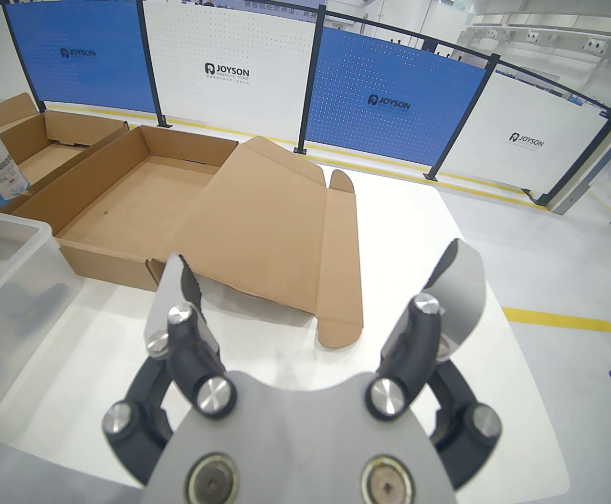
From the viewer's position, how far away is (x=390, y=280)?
361 millimetres

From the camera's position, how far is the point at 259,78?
6.716 ft

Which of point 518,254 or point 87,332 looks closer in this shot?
point 87,332

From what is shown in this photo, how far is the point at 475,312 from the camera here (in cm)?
7.8

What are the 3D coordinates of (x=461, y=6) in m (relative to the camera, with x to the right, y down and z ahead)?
(1.736, -2.623, 2.249)

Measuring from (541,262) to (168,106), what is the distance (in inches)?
147.11

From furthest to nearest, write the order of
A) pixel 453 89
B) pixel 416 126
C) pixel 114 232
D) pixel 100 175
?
pixel 416 126
pixel 453 89
pixel 100 175
pixel 114 232

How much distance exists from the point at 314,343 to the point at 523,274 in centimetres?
209.8

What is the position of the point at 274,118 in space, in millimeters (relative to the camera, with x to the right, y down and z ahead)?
(-309, -1281, 2303)

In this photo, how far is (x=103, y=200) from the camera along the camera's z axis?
1.246 feet

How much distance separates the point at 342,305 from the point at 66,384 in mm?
315

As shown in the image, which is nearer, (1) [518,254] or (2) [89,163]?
(2) [89,163]

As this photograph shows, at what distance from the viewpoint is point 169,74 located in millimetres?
2063

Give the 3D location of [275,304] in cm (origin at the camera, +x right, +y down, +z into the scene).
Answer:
(-3.9, 8.1, 30.3)

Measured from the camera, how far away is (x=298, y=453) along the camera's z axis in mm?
49

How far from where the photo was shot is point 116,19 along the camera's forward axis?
5.685 feet

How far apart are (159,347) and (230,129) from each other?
2781 mm

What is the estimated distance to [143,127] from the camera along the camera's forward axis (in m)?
0.452

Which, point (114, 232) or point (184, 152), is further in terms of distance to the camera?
point (184, 152)

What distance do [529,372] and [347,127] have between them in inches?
95.10

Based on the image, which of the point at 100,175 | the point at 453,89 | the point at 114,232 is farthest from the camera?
the point at 453,89

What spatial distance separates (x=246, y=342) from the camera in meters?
0.264
